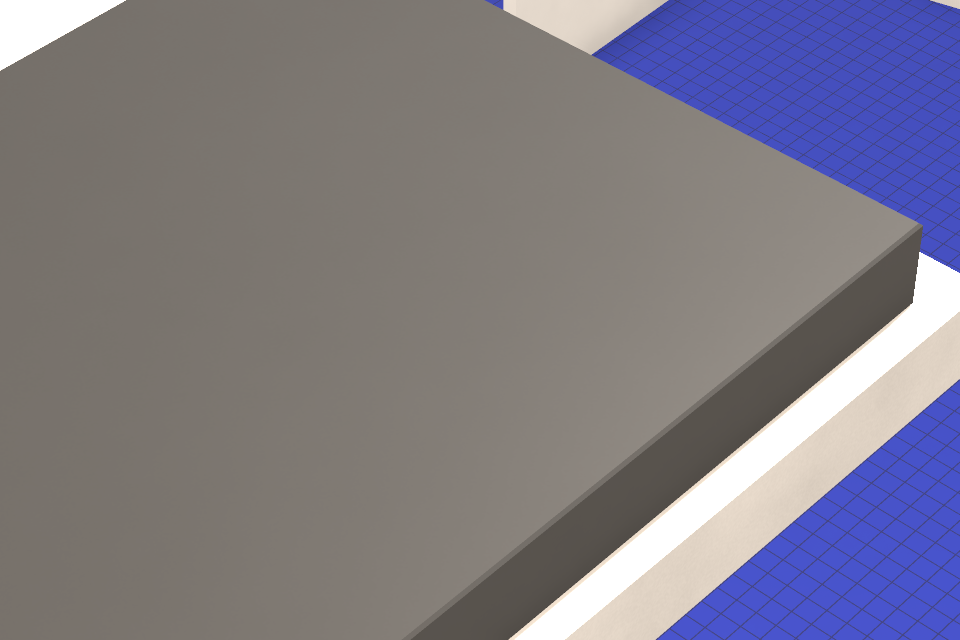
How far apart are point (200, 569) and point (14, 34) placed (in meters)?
0.241

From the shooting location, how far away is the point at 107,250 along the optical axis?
0.596 meters

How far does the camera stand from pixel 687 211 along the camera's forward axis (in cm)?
60.5

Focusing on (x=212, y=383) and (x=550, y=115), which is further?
(x=550, y=115)

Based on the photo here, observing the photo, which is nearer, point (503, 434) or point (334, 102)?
point (503, 434)

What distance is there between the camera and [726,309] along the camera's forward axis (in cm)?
57.8

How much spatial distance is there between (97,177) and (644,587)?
0.558 feet

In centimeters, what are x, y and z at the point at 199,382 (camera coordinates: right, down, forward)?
(-6.2, 1.4, 56.2)

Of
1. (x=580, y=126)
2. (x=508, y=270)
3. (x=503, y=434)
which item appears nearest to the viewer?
(x=503, y=434)

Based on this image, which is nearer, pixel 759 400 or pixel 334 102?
pixel 759 400

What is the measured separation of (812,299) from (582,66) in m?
0.104

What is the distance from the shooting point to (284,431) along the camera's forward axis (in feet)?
1.803

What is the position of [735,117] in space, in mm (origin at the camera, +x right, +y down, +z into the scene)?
(220, -175, 2189)

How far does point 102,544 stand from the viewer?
525 millimetres

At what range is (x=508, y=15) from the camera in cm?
66.7

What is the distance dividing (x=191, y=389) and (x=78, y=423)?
0.026m

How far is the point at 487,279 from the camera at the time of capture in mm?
587

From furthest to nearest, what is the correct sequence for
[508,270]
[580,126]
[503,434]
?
[580,126]
[508,270]
[503,434]

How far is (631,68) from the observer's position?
2.245m

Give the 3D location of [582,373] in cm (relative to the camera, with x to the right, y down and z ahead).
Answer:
(2.3, 1.2, 56.3)

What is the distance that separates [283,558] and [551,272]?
107 mm

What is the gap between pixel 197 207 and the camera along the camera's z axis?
60.8cm

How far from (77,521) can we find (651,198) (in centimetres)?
16.4
